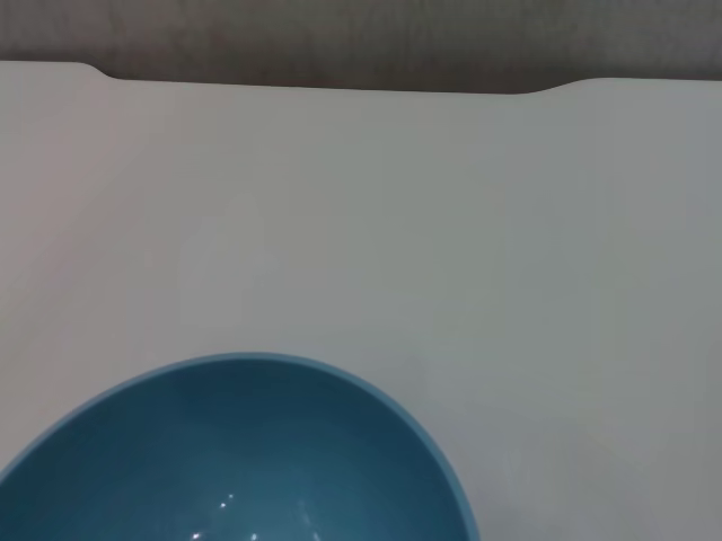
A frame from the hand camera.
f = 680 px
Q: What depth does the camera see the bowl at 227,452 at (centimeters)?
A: 26
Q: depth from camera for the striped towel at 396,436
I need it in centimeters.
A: Not found
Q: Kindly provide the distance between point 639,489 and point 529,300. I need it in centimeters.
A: 10
